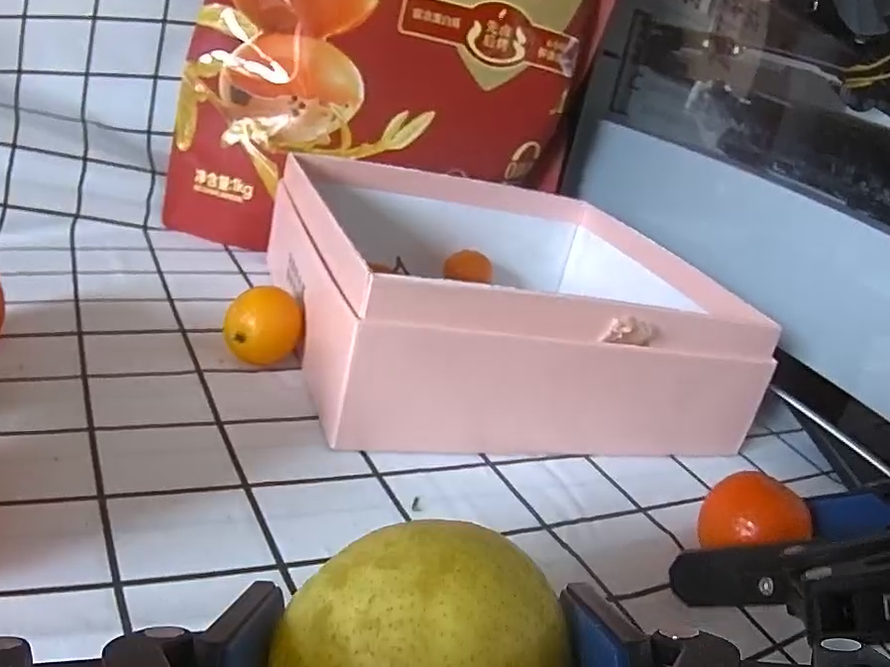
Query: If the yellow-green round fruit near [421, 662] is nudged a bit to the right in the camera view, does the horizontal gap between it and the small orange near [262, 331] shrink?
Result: No.
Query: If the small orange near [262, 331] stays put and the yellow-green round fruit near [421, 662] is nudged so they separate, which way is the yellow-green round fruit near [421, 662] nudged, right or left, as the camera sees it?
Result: Right.
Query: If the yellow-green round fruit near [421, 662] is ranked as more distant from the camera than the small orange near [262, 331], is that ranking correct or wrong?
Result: Wrong.
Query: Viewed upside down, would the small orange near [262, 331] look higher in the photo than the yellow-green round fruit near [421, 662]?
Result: No.
